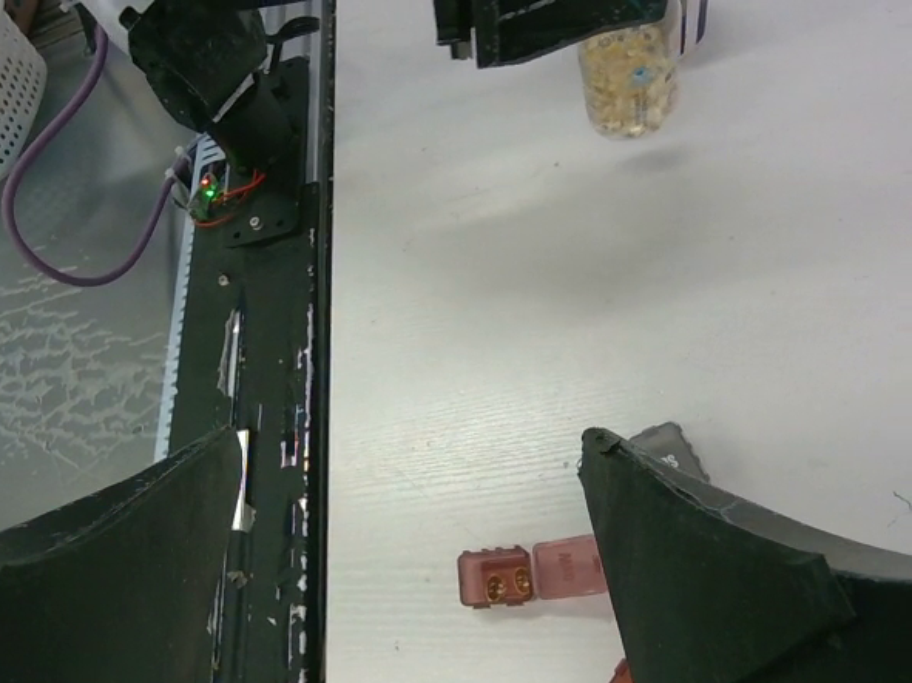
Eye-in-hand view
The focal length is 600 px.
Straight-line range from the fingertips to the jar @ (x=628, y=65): 24.9cm.
